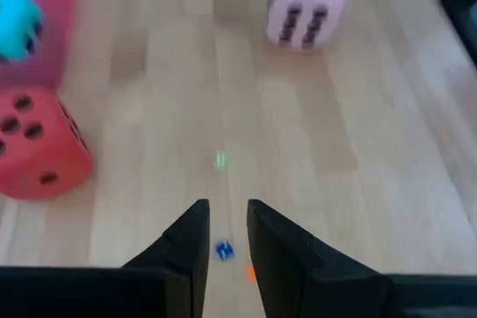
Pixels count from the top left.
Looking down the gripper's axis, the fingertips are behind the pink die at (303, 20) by 0.269 meters.
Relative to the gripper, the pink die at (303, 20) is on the right.
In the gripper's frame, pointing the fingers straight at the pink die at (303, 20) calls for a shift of 0.110 meters to the right and 0.096 meters up.
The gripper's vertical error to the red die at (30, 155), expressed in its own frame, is 0.021 meters down.
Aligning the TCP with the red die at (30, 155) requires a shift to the left.
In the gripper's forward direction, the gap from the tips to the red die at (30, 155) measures 0.129 meters.
